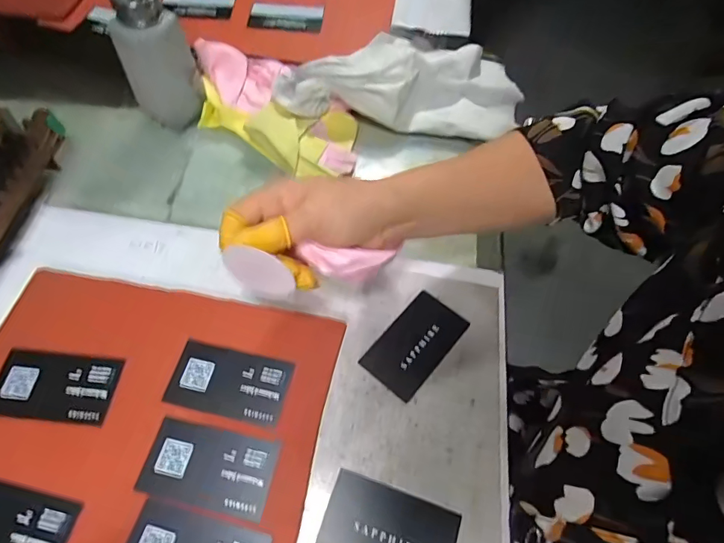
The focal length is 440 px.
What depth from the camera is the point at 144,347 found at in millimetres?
345

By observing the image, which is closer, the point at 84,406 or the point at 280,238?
the point at 280,238

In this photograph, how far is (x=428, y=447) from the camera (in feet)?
1.062

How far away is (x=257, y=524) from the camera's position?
28.8 cm

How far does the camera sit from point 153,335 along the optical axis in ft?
1.149

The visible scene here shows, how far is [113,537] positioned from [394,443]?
0.192 metres

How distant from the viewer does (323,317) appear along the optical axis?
36.6 centimetres

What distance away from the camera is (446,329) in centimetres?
36.7

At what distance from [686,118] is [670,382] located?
0.165 m

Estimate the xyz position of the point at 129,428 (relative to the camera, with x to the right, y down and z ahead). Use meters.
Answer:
(-0.165, 0.112, 0.315)

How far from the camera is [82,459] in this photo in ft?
0.998

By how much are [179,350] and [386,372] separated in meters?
0.163

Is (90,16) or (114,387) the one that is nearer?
(114,387)

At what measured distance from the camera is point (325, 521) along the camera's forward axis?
29.7 centimetres

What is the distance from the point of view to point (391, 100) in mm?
465

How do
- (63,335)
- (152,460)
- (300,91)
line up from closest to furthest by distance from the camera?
1. (152,460)
2. (63,335)
3. (300,91)

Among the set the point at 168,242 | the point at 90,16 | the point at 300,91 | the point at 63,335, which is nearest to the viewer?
the point at 63,335

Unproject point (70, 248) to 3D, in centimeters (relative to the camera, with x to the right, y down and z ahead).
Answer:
(-26.1, -2.1, 39.8)

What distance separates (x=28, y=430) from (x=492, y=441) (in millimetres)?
330

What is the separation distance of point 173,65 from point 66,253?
210mm

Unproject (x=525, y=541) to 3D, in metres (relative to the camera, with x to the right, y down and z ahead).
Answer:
(0.080, 0.133, 0.218)

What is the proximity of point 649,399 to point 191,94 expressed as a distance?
480 millimetres
